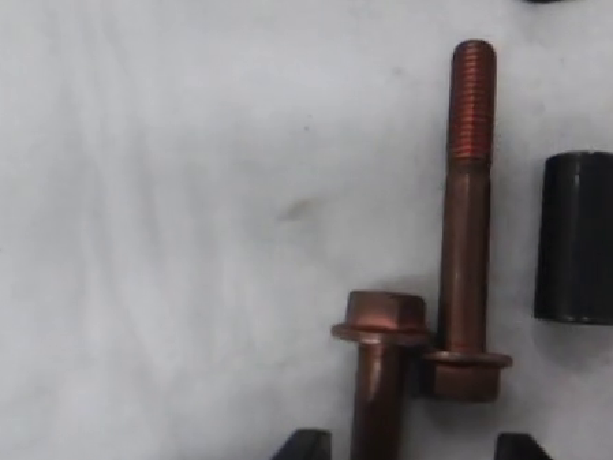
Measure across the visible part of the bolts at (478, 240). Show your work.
Physical span ≈ 7.3 cm
Edge pixels: (464, 401), (495, 53)
Span in pixels = √((495 - 464)² + (401 - 53)²) = 349 px
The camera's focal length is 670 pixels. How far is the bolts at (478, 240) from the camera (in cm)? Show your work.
Depth = focal length · physical span / span in pixels = 670 · 7.3 / 349 = 14.0 cm
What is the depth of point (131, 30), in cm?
13.9
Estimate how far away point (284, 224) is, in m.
0.141
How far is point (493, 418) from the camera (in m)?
0.146
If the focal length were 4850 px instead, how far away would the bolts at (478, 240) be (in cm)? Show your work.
Depth = focal length · physical span / span in pixels = 4850 · 7.3 / 349 = 101.4 cm
